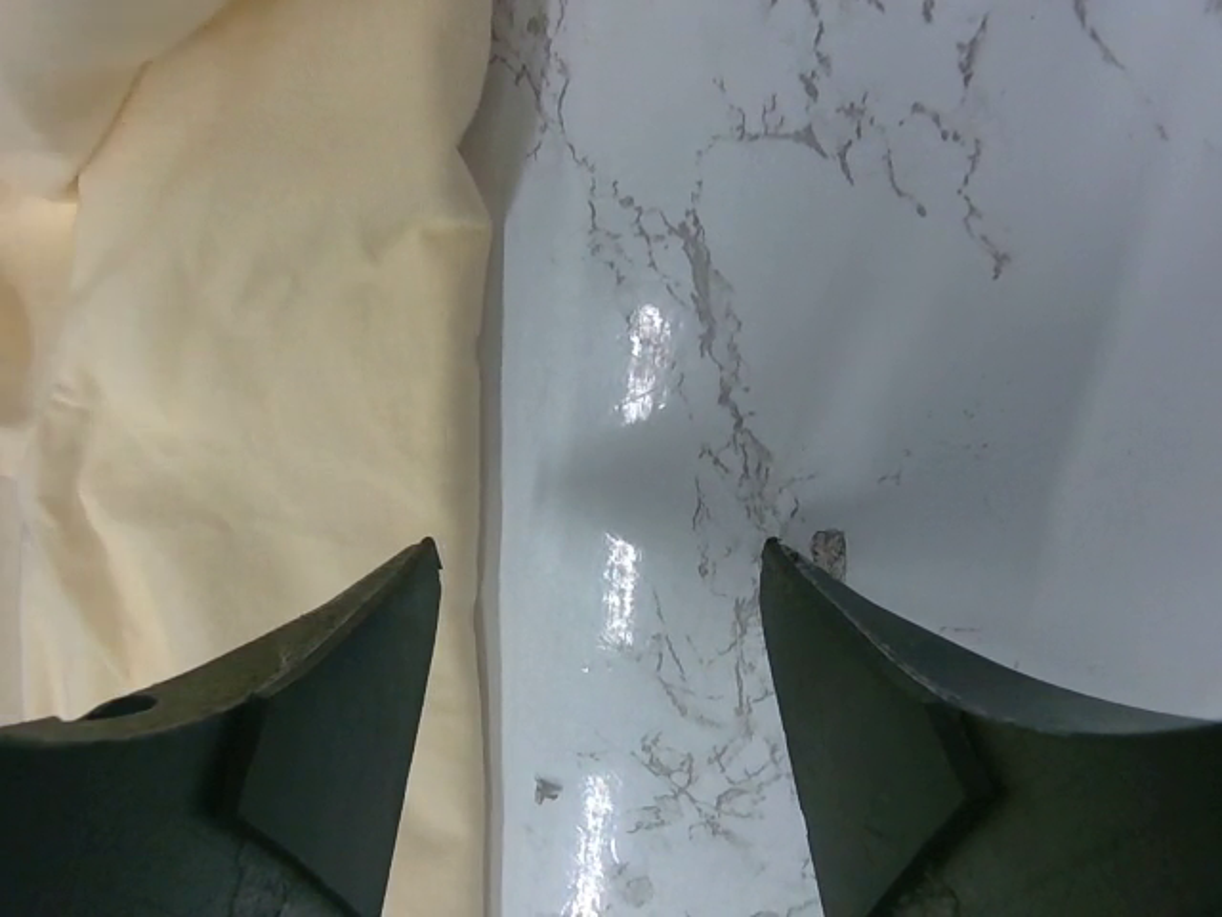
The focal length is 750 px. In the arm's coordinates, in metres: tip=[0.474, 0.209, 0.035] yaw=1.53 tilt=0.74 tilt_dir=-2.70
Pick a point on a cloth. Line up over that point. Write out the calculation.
Cloth: at (239, 400)
Where the gripper would land: (630, 537)
Gap right in the image: about -0.093 m
Gap up in the image: about 0.028 m
Image right, in the arm's axes = (cos(yaw), sin(yaw)) = (cos(1.53), sin(1.53)) = (0.041, 0.999)
Image up, in the arm's axes = (-sin(yaw), cos(yaw)) = (-0.999, 0.041)
Move = gap right * image right + gap up * image up = -0.093 * (0.041, 0.999) + 0.028 * (-0.999, 0.041) = (-0.032, -0.092) m
Target = tip + move = (0.474, 0.209) + (-0.032, -0.092) = (0.442, 0.117) m
Length of the move = sqrt((-0.032)^2 + (-0.092)^2) = 0.097 m
Already lined up (within 0.02 m)? 0.097 >= 0.02, so no
